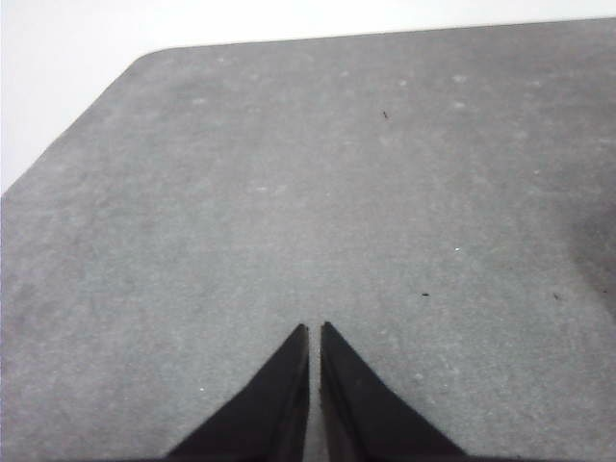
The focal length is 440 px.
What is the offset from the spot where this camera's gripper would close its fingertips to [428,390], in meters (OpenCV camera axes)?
(0.054, 0.048, 0.091)

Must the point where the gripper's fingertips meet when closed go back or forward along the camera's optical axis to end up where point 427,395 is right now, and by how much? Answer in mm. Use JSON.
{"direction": "forward", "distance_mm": 90}

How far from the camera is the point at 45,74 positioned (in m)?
0.692

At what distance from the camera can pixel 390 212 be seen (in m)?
0.325

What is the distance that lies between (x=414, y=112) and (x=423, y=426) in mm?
414

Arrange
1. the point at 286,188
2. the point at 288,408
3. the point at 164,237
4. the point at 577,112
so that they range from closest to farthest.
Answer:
the point at 288,408 < the point at 164,237 < the point at 286,188 < the point at 577,112

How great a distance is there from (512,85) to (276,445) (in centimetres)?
50.4

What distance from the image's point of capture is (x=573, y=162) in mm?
358

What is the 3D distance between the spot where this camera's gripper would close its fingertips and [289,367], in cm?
2.8

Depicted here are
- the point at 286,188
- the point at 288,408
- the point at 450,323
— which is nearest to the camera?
the point at 288,408

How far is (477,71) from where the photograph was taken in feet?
1.698

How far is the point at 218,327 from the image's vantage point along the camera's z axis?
0.254 m

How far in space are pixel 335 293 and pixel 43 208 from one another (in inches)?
10.32

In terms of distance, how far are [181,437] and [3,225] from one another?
25.6 centimetres

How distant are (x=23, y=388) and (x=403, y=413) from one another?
0.237 m

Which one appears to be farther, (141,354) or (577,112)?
(577,112)

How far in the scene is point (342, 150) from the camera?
1.312 ft

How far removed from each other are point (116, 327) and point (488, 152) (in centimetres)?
31.8

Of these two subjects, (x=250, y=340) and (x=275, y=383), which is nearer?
(x=275, y=383)

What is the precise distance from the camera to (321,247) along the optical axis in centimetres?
30.0

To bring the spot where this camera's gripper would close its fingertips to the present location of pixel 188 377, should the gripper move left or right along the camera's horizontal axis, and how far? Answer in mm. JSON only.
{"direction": "left", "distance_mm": 68}

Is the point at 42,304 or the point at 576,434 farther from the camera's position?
the point at 42,304

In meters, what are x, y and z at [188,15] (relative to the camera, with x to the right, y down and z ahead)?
(-0.186, -0.316, 0.642)

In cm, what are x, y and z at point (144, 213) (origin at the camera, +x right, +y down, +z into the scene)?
(-13.5, -1.5, 34.7)

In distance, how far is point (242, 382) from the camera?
0.226m

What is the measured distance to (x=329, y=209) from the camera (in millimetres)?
333

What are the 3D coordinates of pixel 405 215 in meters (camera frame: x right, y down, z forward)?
(0.066, -0.012, 0.321)
